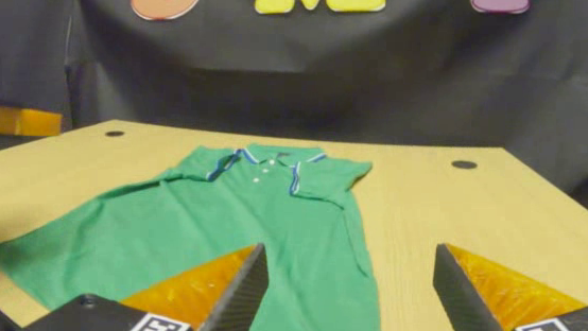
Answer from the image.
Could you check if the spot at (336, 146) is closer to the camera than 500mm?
no
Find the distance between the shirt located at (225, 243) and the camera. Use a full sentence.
Measured from the camera, the shirt located at (225, 243) is 393mm away.
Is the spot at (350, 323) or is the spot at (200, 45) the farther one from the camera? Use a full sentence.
As for the spot at (350, 323) and the spot at (200, 45), the farther away is the spot at (200, 45).
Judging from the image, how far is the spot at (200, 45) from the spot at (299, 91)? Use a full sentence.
From the spot at (200, 45) to the spot at (299, 91) it is 324mm.
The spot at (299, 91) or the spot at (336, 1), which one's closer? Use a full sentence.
Looking at the spot at (336, 1) and the spot at (299, 91), what sits nearer the lens is the spot at (336, 1).
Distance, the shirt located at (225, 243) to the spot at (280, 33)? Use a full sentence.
The direct distance between the shirt located at (225, 243) and the spot at (280, 33) works out to 629mm.
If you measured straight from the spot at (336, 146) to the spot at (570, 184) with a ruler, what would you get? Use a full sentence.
From the spot at (336, 146) to the spot at (570, 184) it is 590mm.
